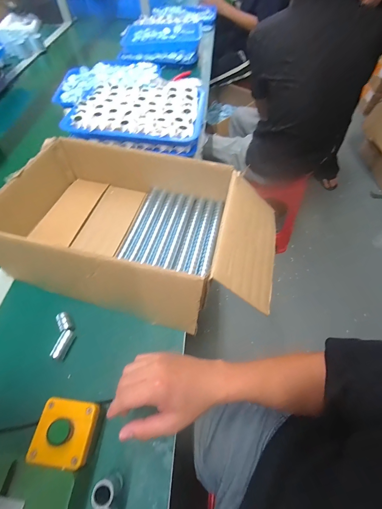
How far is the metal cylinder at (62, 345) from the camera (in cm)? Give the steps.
Edges: (71, 330), (55, 360)
True size ~ 5.8 cm
Size in the image = sqrt((71 - 55)**2 + (360 - 330)**2) = 34 px
Focal length ~ 250 px
Distance from the camera = focal length * true size / size in the image = 250 * 5.8 / 34 = 42.6 cm
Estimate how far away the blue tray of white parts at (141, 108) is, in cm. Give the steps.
Edges: (61, 120), (204, 119)
True size ~ 37.5 cm
Size in the image = sqrt((204 - 61)**2 + (120 - 119)**2) = 143 px
Distance from the camera = focal length * true size / size in the image = 250 * 37.5 / 143 = 65.6 cm
